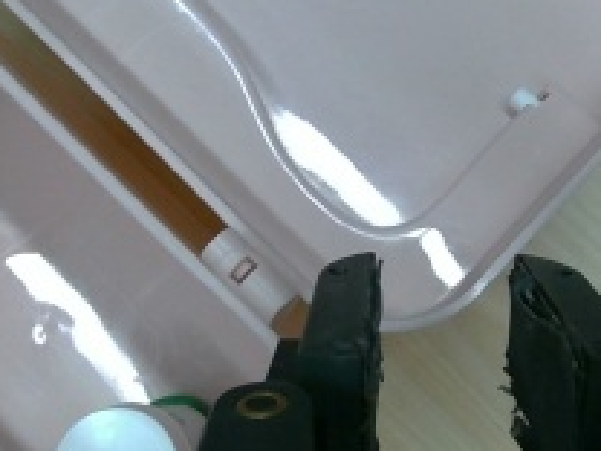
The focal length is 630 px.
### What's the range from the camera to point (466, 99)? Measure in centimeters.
16.3 cm

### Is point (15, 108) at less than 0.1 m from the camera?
No

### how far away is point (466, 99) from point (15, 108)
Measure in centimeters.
19.5 cm

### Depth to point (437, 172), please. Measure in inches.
6.2 in

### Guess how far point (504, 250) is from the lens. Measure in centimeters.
13.5 cm

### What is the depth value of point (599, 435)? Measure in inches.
2.7 in

